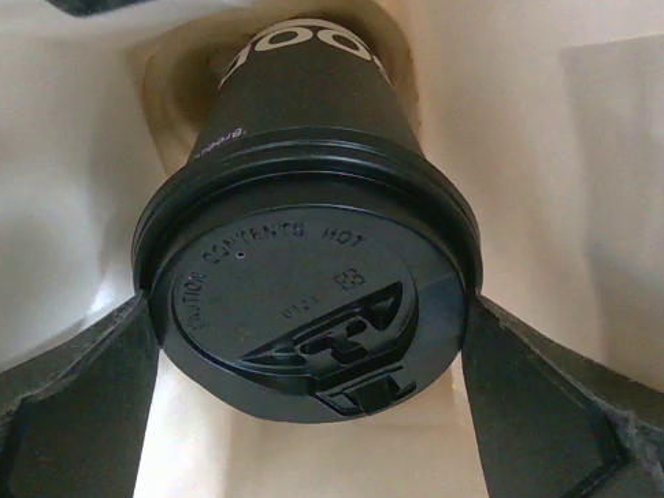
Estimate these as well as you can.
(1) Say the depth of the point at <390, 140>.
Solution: 131 millimetres
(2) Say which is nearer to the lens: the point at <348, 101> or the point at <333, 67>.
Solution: the point at <348, 101>
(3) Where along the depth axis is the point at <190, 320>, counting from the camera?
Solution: 144 millimetres
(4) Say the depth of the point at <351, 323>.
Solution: 147 millimetres
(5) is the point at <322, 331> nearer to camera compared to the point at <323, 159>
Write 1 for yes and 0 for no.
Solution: 0
